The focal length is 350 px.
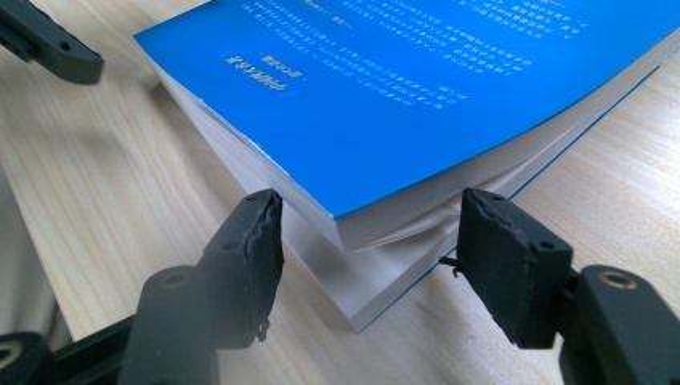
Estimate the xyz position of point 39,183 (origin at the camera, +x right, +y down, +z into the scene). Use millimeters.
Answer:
(-140, -5, 162)

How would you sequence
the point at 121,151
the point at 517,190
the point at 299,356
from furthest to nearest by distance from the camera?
the point at 121,151 → the point at 517,190 → the point at 299,356

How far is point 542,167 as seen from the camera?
0.142 m

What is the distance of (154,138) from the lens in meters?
0.171

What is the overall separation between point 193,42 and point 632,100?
204 millimetres

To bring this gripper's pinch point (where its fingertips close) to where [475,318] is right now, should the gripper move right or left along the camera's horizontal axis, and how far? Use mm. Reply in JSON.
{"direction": "right", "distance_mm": 37}

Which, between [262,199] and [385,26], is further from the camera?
[385,26]

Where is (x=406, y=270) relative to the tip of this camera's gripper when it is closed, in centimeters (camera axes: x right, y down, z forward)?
(1.5, 1.8, 0.8)

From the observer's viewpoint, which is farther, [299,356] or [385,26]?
[385,26]

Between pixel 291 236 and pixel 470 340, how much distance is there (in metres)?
0.069

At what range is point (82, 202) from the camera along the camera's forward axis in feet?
0.505

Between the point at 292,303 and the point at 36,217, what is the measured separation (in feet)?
0.405

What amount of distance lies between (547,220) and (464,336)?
2.24 inches

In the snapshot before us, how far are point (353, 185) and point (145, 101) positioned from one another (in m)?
0.158

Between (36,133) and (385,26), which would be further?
(36,133)

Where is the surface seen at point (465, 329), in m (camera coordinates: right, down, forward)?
(0.042, 0.045, 0.115)

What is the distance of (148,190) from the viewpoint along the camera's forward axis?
15.5 centimetres

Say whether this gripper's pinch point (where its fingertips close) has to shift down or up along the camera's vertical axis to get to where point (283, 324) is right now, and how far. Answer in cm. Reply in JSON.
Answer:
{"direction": "down", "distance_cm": 3.7}

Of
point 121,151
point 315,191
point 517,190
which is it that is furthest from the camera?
point 121,151

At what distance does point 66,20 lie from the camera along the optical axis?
0.776ft

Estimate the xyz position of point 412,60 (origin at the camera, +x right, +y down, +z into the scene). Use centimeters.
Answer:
(2.6, -4.7, 12.1)

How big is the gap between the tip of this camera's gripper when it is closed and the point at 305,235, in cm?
2.3

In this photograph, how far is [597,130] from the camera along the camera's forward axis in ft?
0.506

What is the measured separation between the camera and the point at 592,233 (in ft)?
0.426

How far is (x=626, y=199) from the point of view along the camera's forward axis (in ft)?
0.446

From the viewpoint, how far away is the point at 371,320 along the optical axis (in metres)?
0.118

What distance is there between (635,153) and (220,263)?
172mm
